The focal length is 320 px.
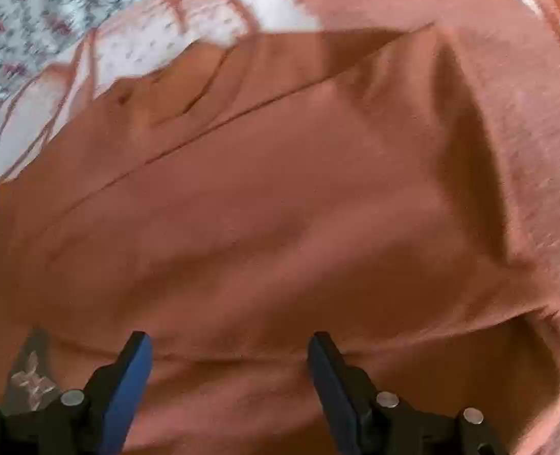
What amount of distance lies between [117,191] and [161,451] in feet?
0.609

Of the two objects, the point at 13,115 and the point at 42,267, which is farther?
the point at 13,115

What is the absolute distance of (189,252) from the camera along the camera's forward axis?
0.188 m

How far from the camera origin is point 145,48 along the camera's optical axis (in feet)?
0.915

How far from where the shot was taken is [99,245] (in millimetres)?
202

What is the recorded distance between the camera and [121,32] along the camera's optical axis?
280mm

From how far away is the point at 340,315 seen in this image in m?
0.144

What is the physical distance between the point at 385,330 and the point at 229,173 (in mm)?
130

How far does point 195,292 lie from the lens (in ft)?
0.580

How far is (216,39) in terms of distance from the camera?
25.0 centimetres

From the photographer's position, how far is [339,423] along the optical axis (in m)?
0.078

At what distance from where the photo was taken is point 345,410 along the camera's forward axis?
76mm

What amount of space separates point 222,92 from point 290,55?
5.7 cm

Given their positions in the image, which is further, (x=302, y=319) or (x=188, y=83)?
(x=188, y=83)

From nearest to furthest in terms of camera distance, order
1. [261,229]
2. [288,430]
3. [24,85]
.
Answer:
[288,430]
[261,229]
[24,85]

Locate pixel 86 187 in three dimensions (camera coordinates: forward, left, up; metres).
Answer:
(0.241, 0.168, 0.039)

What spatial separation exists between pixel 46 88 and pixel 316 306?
1.600ft

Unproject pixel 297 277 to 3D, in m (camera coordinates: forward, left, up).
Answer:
(0.162, -0.009, -0.025)

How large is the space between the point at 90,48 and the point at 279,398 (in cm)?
42.1

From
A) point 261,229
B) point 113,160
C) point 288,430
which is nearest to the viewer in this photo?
point 288,430

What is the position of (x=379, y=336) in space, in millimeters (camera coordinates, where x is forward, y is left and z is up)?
(132, -46, -47)

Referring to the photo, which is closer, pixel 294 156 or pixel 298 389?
pixel 298 389

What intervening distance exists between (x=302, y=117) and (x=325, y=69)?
1.68 inches
